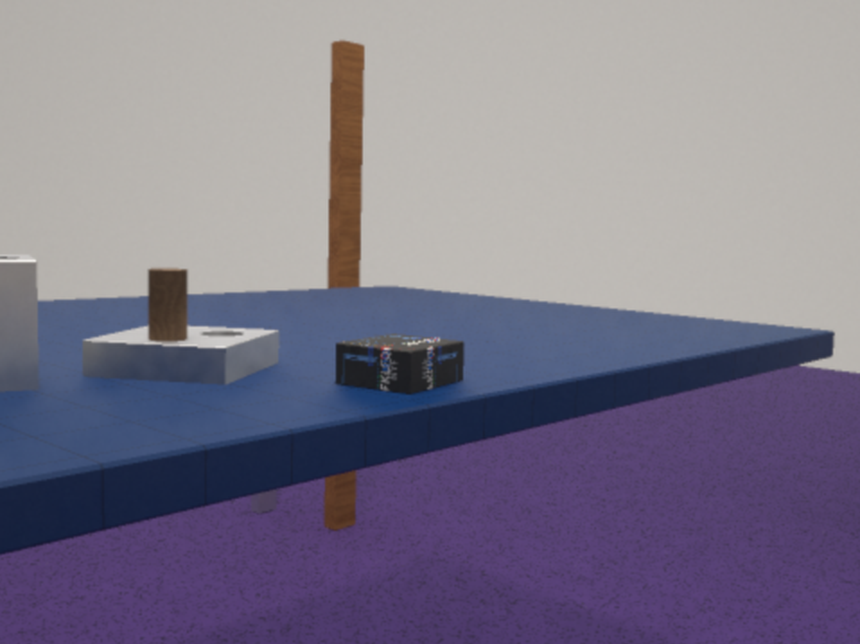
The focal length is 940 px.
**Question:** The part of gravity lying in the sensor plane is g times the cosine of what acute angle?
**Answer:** 6 deg.

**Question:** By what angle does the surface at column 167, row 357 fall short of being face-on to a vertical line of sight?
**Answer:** 90 deg.

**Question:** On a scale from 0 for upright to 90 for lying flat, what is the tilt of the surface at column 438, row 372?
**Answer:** 0 deg.

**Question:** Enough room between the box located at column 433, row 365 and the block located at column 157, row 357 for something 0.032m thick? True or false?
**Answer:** True.

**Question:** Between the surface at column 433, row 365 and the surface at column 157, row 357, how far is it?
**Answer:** 0.177m.

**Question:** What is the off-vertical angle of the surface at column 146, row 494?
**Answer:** 0 deg.

